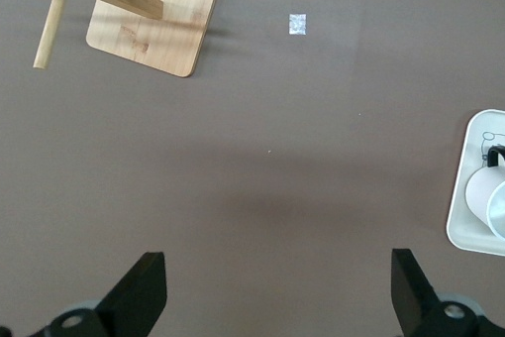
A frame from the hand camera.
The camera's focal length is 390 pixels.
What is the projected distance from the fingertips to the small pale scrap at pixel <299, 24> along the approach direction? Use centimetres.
About 41.9 centimetres.

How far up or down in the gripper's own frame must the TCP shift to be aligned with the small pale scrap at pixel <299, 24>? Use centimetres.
Up by 15.9 centimetres.

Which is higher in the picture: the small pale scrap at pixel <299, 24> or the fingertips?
The small pale scrap at pixel <299, 24>.

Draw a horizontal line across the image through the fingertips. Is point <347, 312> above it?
No.

